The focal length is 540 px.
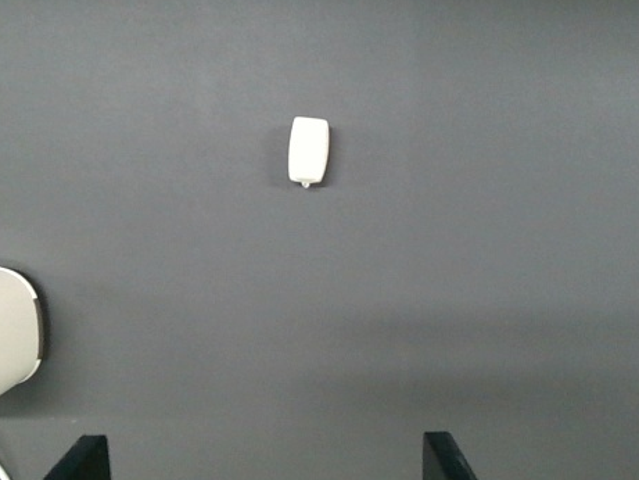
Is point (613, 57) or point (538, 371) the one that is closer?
point (613, 57)

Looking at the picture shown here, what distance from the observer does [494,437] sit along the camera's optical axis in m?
0.600

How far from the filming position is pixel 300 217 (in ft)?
1.881

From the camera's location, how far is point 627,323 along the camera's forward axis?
1.915 feet

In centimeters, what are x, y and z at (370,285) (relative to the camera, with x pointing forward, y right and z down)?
(58.1, 5.5, 4.9)

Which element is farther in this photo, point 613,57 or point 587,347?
point 587,347

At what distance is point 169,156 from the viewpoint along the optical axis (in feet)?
1.858

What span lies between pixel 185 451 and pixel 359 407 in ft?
0.685

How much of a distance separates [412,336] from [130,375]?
1.045ft

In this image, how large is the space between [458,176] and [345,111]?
0.135m

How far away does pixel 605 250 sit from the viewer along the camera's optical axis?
575mm

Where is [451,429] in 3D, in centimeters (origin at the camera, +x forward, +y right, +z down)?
(60.0, 14.8, 21.4)

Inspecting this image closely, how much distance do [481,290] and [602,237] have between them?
0.136m

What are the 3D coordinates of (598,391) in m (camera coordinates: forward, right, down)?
(0.593, 0.308, 0.168)

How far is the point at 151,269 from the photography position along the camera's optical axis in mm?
580

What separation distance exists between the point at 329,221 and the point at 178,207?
0.162 m

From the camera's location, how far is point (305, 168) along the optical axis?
532 mm

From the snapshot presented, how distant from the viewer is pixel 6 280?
1.813ft

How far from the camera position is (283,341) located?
589mm

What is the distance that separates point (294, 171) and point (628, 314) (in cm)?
39.0
